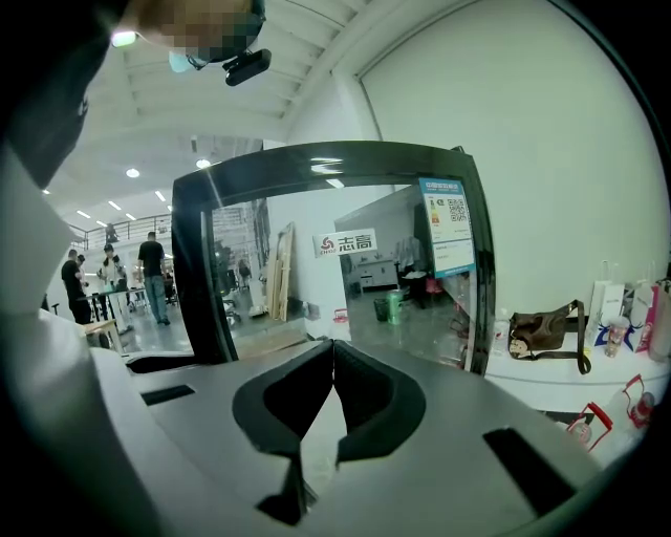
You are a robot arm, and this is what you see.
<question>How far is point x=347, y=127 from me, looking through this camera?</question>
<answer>around 102 cm</answer>
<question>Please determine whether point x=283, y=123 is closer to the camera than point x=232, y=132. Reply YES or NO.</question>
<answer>NO</answer>
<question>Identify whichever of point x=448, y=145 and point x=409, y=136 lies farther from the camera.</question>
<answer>point x=409, y=136</answer>
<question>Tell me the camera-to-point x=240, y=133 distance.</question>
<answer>around 151 cm</answer>
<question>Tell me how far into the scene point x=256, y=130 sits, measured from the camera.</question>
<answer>around 160 cm</answer>
